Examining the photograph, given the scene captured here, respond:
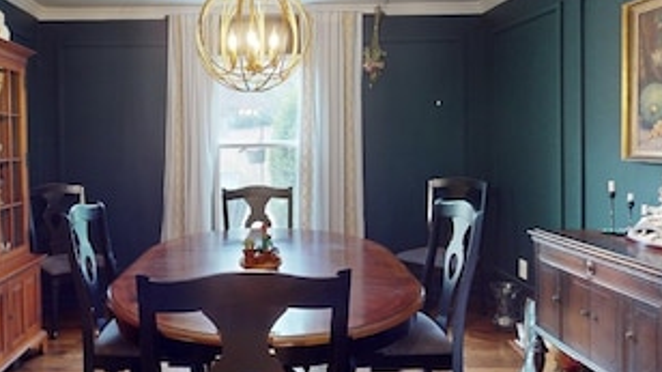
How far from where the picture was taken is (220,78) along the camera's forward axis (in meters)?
2.59

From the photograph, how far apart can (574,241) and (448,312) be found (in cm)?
62

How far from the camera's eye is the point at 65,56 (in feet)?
13.7

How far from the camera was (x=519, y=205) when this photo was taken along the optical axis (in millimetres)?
4169

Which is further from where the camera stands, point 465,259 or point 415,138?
point 415,138

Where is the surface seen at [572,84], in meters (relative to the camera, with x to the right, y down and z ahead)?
(1.40, -0.62, 3.47)

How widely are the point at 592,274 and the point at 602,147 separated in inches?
40.8

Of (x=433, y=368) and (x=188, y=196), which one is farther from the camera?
(x=188, y=196)

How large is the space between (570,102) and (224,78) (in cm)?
213

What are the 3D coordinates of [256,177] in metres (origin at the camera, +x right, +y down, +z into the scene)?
(-0.65, -0.08, 4.54)

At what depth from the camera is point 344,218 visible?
446 cm

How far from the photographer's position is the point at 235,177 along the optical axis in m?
4.53

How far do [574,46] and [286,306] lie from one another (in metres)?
2.84

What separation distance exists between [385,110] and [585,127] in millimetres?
1563

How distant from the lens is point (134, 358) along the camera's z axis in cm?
215

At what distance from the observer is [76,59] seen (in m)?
4.19

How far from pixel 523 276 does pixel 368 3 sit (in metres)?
2.34

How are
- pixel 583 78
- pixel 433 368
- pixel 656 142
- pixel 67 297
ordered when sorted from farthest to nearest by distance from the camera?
1. pixel 67 297
2. pixel 583 78
3. pixel 656 142
4. pixel 433 368

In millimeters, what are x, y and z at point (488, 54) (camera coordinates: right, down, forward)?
(1216, -1063, 4535)

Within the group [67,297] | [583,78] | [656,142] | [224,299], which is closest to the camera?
[224,299]

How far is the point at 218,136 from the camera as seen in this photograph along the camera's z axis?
437cm

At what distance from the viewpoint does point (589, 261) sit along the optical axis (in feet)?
8.15

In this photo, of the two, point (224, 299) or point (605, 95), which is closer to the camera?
point (224, 299)
